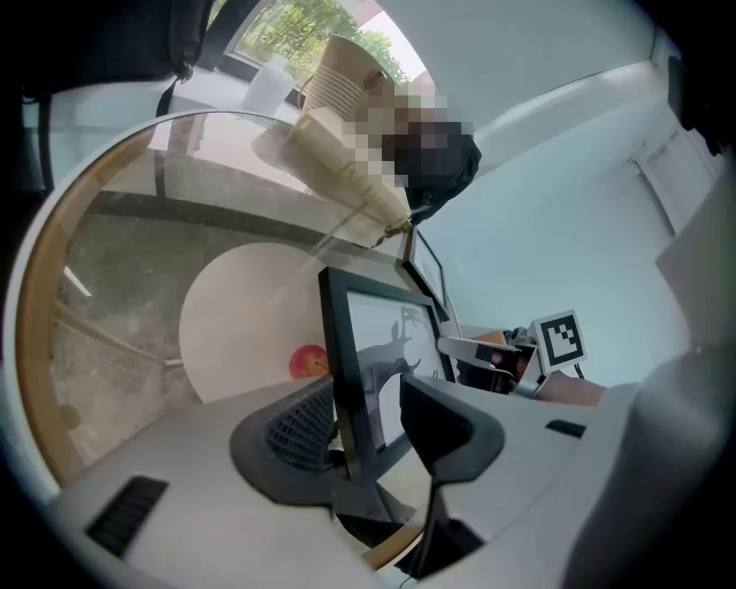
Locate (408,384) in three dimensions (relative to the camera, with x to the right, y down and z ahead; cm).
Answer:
(2.4, 5.5, 9.6)

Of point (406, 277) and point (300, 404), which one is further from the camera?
point (406, 277)

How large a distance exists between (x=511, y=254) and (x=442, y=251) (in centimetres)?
70.7

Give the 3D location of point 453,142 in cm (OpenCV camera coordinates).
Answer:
(26.5, -47.3, 41.3)

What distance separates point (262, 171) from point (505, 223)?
63.95 inches

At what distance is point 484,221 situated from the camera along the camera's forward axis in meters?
1.057

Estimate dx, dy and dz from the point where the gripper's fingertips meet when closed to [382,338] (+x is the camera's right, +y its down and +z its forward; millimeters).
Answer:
(3, -15, 32)

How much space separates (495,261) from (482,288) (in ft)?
0.937

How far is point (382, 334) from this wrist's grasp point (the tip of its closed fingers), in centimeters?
3.9

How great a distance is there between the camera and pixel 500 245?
1398 mm

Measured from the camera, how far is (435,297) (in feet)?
1.028

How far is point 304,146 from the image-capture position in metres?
0.194

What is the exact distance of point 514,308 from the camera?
138.4cm

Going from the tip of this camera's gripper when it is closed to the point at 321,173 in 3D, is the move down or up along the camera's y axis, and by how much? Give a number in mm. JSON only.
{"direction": "up", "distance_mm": 225}

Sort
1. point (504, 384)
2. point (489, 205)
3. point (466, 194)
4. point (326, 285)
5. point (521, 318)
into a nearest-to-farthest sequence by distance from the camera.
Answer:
point (326, 285), point (504, 384), point (466, 194), point (489, 205), point (521, 318)

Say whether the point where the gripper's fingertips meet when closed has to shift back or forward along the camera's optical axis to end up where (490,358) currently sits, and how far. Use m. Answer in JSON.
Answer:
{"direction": "forward", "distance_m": 0.077}

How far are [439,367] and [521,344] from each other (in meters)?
0.115

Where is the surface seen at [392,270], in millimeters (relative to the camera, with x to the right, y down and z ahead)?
(35, -33, 254)

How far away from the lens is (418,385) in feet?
0.296

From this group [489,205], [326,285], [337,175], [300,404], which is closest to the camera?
[300,404]

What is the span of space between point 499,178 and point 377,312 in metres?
1.004

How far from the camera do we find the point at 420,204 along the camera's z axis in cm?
61.6

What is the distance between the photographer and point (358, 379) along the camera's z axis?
4.43 inches

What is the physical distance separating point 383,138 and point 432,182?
0.212 m

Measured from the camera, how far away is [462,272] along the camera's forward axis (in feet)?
5.373

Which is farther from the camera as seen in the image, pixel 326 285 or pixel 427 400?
pixel 326 285

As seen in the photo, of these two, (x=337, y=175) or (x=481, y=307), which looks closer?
(x=337, y=175)
